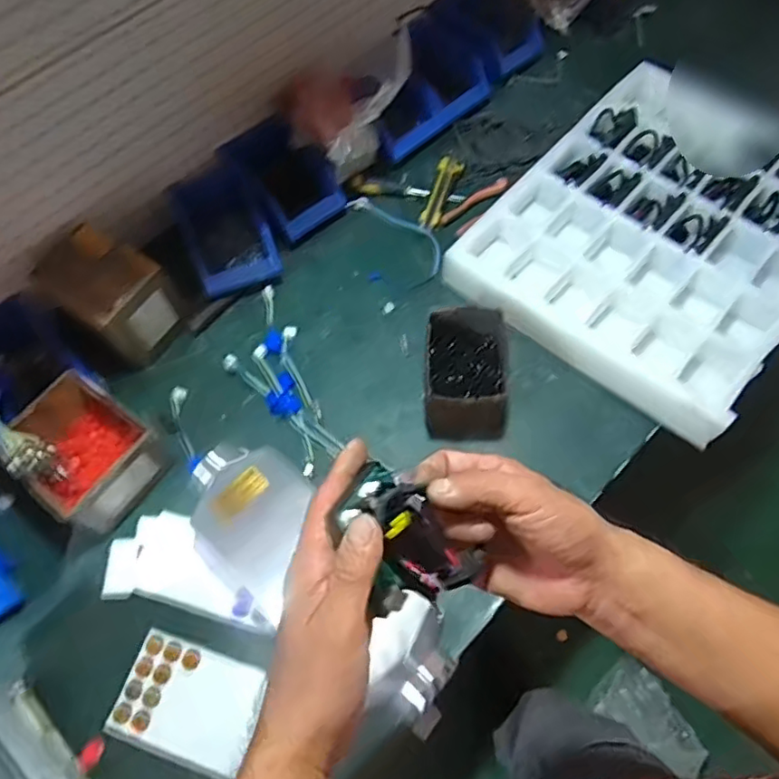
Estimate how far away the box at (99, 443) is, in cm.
75.5
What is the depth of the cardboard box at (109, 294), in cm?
83.1
